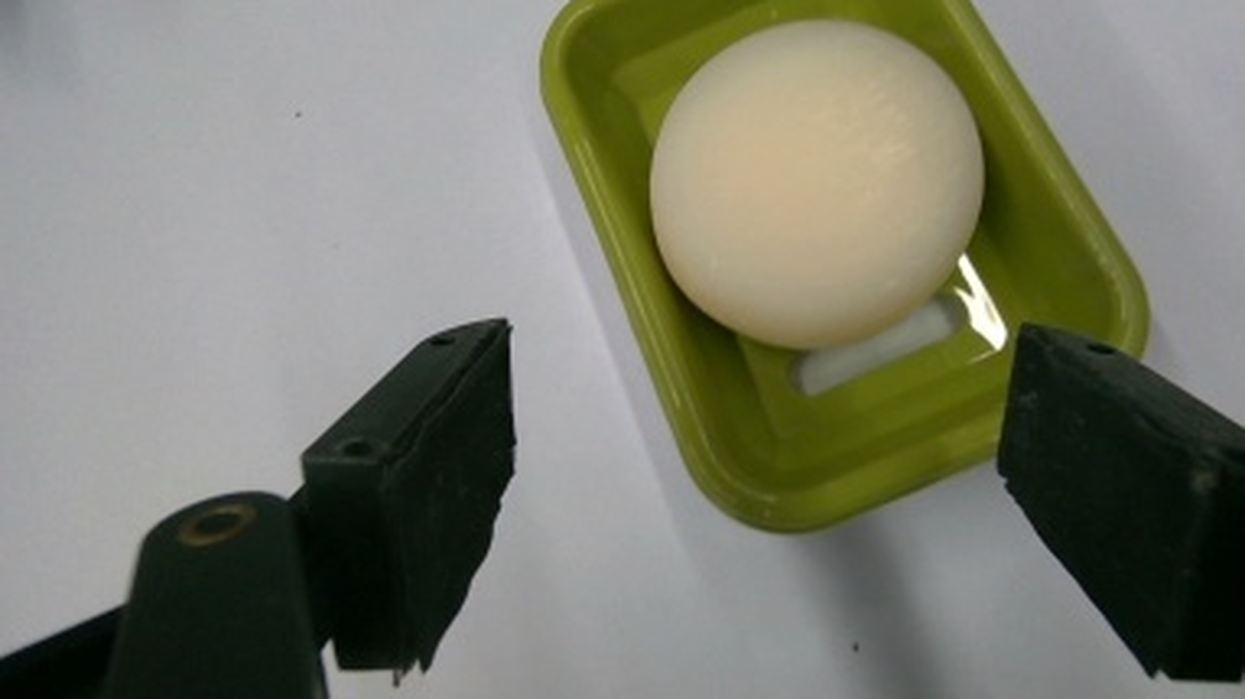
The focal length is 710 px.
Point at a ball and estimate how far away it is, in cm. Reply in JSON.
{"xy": [820, 180], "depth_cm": 13.5}
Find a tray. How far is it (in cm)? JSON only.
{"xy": [1041, 245], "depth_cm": 15.0}
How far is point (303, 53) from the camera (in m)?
0.216
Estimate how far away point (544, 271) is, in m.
0.187
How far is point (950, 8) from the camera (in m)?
0.154
